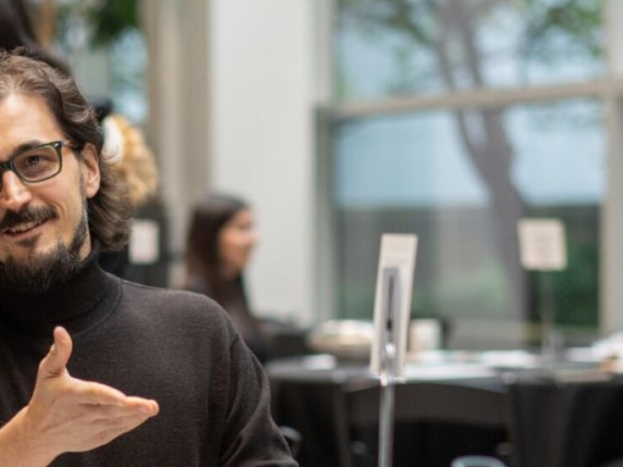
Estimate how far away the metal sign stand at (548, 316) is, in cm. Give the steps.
Endpoints: (545, 271), (550, 362)
True size ≈ 37.5 cm
Size in pixels = √((550 − 545)² + (362 − 271)²) = 91 px
Focal length ≈ 1700 px
Depth = focal length × true size ÷ size in pixels = 1700 × 37.5 ÷ 91 = 700.5 cm
